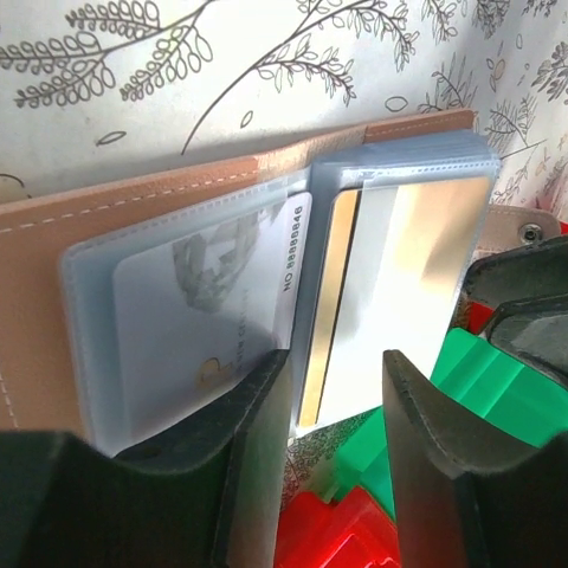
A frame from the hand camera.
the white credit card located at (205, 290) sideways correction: Left 3.1 centimetres.
